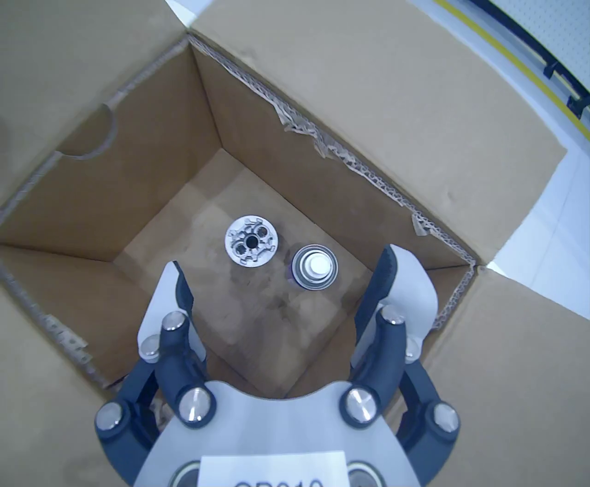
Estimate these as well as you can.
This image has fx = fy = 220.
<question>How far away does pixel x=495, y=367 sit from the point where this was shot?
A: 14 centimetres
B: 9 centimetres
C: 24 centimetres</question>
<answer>A</answer>
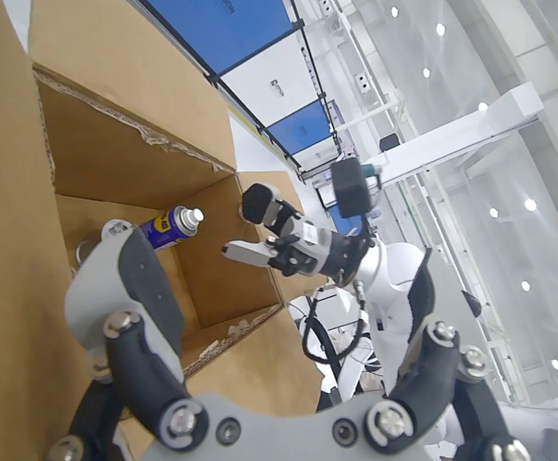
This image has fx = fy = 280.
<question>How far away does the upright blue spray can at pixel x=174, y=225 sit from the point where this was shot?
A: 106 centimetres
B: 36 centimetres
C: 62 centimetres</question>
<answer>B</answer>
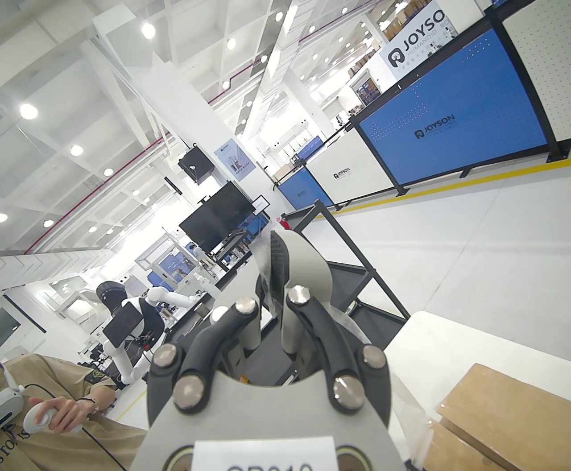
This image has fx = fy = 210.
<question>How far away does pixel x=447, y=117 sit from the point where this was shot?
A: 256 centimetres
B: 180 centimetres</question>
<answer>B</answer>
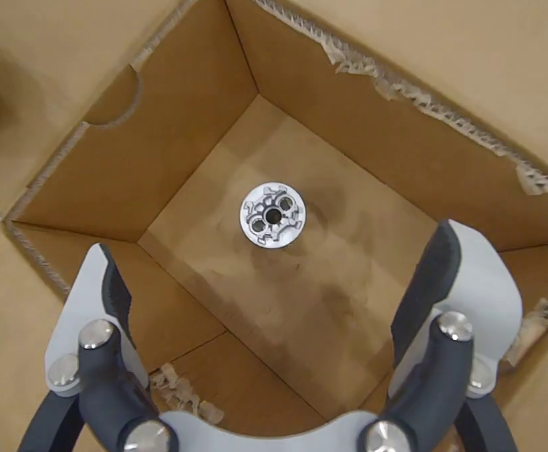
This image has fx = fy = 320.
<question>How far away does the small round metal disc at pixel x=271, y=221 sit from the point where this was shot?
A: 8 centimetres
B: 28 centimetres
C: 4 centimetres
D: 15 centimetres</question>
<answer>B</answer>
